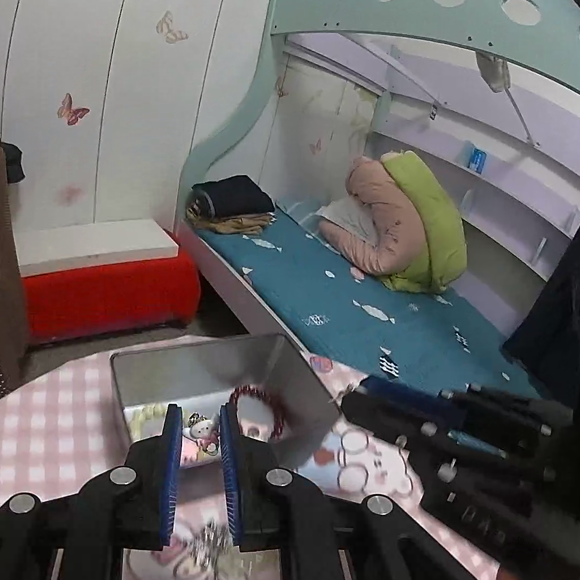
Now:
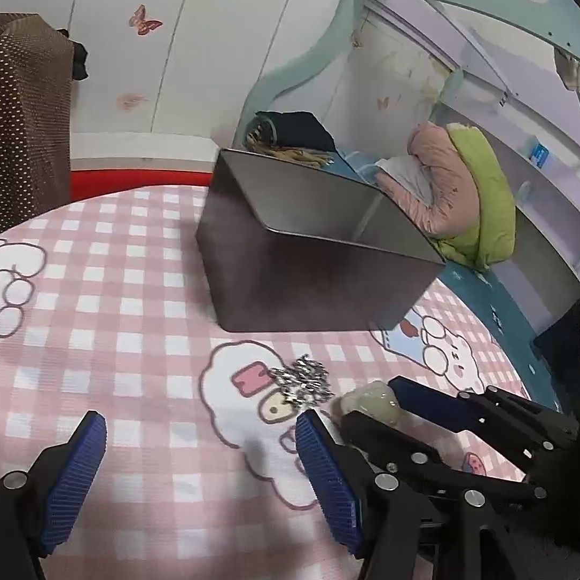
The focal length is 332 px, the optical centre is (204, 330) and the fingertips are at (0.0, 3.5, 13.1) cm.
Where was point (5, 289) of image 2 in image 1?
out of view
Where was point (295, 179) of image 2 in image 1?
[180, 359]
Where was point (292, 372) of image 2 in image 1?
[200, 539]
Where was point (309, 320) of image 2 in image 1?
[217, 483]
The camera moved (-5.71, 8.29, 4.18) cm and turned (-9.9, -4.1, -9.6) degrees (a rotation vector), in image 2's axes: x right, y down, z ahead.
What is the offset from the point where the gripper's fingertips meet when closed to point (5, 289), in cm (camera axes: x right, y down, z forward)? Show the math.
In image 1: out of view, so can't triangulate
Estimated depth ≈ 16.8 cm
Right of the camera ≈ -11.7 cm
Down from the camera ≈ -2.4 cm
Offset = (right, down, depth) − fingertips = (-11.7, -2.4, 16.8) − (0.0, 3.5, 13.1) = (-11.7, -5.9, 3.7) cm
Would the fingertips close on that exact spot? no
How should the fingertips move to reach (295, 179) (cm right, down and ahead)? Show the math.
In image 1: (180, 359)
Lens distortion: too large to triangulate
Estimated depth ≈ 21.2 cm
Right of the camera ≈ 6.5 cm
Down from the camera ≈ -10.8 cm
Offset = (right, down, depth) − fingertips = (6.5, -10.8, 21.2) − (0.0, 3.5, 13.1) = (6.5, -14.3, 8.1) cm
Would the fingertips close on that exact spot? no
